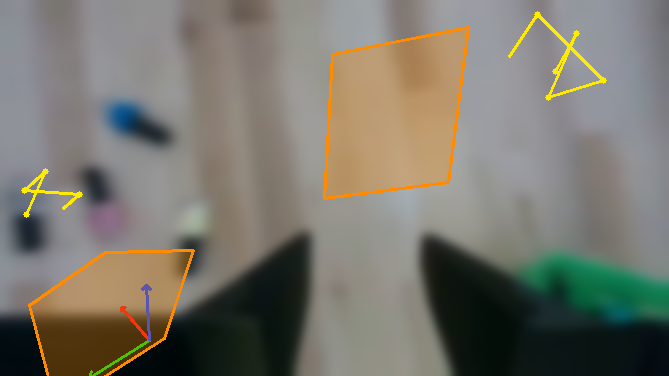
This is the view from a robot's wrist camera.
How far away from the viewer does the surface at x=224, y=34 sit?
11.4 inches
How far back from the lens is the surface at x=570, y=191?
10.2 inches
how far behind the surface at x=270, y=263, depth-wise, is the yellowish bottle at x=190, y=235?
7.4 inches
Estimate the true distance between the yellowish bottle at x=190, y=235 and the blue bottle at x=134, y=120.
4.1 inches
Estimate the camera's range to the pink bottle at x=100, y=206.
10.9 inches
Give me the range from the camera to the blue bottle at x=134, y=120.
10.8 inches
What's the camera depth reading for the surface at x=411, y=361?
10.2 inches
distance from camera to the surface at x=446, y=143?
10.6 inches
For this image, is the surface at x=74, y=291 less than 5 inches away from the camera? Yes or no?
No
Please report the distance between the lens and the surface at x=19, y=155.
11.6 inches
